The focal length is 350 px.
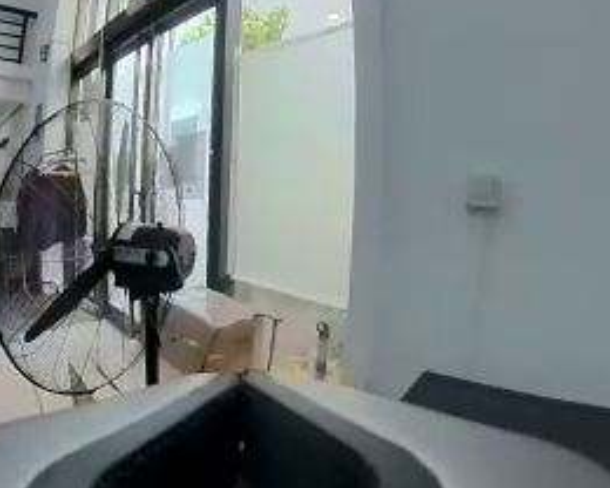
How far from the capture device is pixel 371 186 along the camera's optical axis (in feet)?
3.435

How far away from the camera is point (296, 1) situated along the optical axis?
1.501 m

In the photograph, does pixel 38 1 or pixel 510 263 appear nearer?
pixel 510 263

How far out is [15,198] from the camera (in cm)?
52.1

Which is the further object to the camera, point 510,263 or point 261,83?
point 261,83

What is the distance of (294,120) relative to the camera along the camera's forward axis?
1.572 meters

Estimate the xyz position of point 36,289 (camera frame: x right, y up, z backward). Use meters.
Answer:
(-0.539, -0.108, -0.601)

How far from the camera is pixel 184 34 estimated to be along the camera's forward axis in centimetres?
199.5

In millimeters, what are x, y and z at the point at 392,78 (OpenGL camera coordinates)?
(268, 472, -973)

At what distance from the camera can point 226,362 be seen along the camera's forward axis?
53.90 inches

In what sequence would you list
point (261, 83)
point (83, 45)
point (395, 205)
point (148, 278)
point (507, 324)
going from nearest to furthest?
point (148, 278) → point (507, 324) → point (395, 205) → point (261, 83) → point (83, 45)

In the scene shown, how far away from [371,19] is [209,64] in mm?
1235

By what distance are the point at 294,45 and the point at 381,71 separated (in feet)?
2.455

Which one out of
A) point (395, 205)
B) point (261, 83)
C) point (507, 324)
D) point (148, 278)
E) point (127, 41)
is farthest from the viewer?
point (127, 41)

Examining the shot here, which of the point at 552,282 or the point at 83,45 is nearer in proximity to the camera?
the point at 552,282

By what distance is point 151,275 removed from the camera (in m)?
0.757

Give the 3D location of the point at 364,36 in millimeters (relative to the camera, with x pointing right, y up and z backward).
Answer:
(202, 627, -991)

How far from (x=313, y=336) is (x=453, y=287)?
72.5 centimetres

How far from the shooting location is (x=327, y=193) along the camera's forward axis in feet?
4.927

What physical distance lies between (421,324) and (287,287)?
776 mm

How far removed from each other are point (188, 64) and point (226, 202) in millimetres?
985

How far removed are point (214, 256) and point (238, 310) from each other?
44.1 centimetres

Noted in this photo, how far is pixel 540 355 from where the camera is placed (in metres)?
0.833
